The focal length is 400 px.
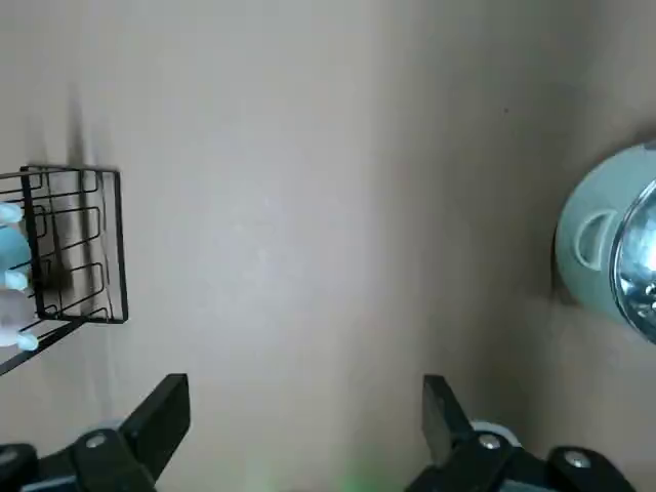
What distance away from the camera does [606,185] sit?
0.49 meters

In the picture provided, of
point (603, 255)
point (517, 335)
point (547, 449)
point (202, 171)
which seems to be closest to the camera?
point (603, 255)

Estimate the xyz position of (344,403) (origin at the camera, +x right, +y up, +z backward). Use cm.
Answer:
(2.4, -24.1, -63.1)

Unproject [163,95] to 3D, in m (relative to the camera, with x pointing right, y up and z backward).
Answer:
(-0.225, 0.211, -0.534)

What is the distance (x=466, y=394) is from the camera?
62.4cm

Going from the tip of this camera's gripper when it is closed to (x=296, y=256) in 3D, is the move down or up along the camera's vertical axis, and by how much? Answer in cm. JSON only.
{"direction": "up", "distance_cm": 4.3}

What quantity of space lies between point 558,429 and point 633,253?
34.4 cm

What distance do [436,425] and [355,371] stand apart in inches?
20.40

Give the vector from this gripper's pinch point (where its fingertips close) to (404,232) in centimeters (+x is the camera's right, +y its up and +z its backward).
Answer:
(11.5, 7.9, -41.5)

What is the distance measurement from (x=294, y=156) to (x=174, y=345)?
0.34 m

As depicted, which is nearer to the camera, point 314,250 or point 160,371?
point 314,250

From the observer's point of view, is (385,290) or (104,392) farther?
(104,392)

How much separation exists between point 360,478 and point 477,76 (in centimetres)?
64.2

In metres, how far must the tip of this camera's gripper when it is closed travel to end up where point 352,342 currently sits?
0.46

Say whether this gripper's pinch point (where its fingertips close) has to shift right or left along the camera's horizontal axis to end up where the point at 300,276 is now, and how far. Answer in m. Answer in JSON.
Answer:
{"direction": "left", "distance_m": 0.034}

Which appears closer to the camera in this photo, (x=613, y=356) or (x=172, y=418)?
(x=172, y=418)

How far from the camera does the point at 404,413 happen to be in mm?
633

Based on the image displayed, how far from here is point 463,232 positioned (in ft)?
1.87

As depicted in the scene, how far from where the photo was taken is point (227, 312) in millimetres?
600

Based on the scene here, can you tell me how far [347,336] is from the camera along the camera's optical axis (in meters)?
0.61

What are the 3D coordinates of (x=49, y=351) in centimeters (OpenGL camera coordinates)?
(-43.9, -15.6, -61.7)

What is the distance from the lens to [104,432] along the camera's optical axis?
0.324ft

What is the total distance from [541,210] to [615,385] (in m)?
0.31

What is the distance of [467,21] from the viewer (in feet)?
1.68

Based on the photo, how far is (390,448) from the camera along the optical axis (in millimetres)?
646

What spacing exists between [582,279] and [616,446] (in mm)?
343

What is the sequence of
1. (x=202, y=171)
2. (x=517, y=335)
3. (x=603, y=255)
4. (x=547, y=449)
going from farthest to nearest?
1. (x=547, y=449)
2. (x=517, y=335)
3. (x=202, y=171)
4. (x=603, y=255)
